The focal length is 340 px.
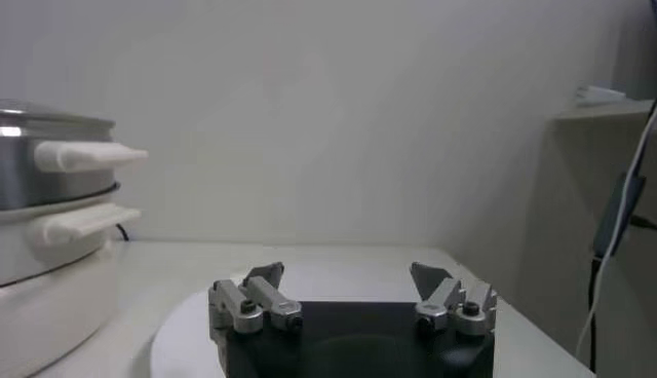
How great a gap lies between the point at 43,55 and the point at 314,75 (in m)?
0.493

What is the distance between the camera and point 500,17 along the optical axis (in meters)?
0.670

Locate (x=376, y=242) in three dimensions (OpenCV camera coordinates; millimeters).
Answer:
(94, 112, 718)

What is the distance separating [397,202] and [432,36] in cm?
33.9

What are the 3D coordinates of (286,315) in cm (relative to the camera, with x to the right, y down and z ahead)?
(-1.9, 5.3, 14.2)

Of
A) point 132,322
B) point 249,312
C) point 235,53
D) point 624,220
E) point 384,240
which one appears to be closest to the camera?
point 249,312

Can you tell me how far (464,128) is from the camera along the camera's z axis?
700mm

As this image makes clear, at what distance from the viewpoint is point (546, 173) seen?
0.738 metres

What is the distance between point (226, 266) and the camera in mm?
557

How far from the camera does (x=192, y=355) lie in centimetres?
30.2

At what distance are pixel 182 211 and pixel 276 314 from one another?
588mm

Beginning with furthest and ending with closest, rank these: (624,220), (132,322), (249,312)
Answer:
1. (624,220)
2. (132,322)
3. (249,312)

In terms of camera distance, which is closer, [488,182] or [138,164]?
[138,164]

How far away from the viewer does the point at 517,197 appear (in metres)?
0.740

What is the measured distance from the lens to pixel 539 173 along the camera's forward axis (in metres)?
0.736

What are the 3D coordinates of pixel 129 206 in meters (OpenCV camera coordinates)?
(-0.395, 0.032, 0.651)

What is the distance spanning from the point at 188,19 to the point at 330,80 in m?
0.282

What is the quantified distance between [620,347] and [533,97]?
0.663 metres

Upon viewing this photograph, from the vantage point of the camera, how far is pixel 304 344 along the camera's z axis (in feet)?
0.436

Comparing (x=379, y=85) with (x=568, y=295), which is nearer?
(x=379, y=85)

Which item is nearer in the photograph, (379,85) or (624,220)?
(624,220)

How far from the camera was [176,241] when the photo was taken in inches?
26.28

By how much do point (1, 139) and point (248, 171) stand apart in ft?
1.393
